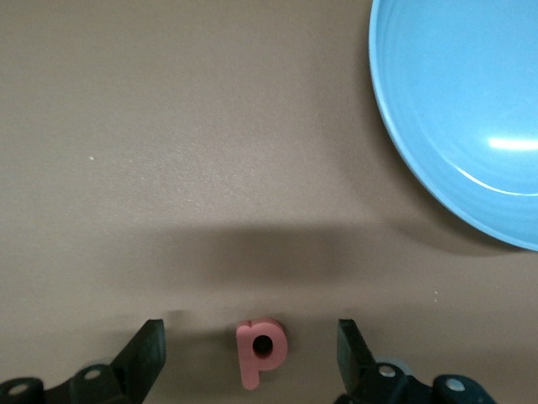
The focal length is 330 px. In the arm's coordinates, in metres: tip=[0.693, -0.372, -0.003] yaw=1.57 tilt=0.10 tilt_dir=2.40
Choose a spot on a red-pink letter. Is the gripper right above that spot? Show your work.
Red-pink letter: pixel (260, 350)
Where the gripper would land: (251, 329)
Offset right in the picture ≈ 0.004 m
Offset up in the picture ≈ -0.012 m
Picture right, in the arm's axes = (cos(yaw), sin(yaw)) = (cos(1.57), sin(1.57)) = (0.001, 1.000)
Picture up, in the arm's axes = (-sin(yaw), cos(yaw)) = (-1.000, 0.001)
Move = offset right × picture right + offset up × picture up = 0.004 × (0.001, 1.000) + (-0.012) × (-1.000, 0.001) = (0.012, 0.004) m
Goal = tip + move = (0.693, -0.372) + (0.012, 0.004) = (0.705, -0.368) m
Distance to move = √(0.012² + 0.004²) = 0.013 m
Lined up (within 0.02 m)? 0.013 < 0.02, so yes
